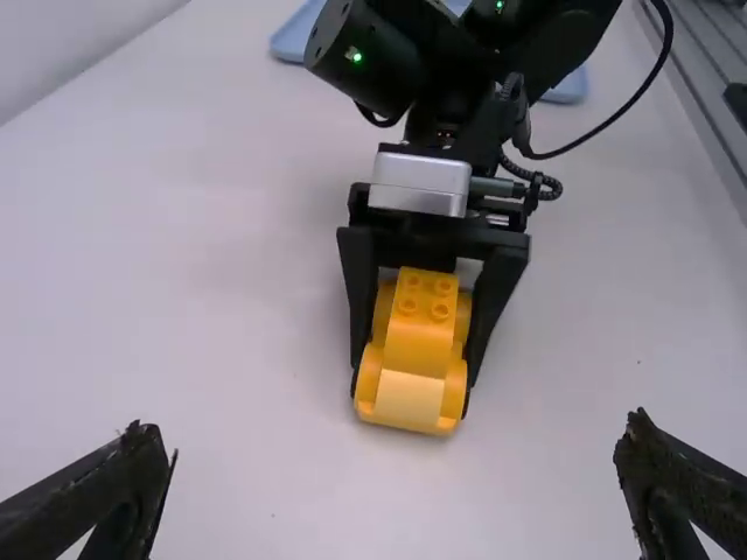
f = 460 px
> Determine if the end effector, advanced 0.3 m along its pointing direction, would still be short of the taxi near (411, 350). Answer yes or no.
No
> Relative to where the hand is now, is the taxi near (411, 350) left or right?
Right
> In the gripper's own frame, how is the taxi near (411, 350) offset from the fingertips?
0.014 m to the right; 0.059 m down; 0.122 m forward
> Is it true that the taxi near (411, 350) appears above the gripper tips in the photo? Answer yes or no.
Yes
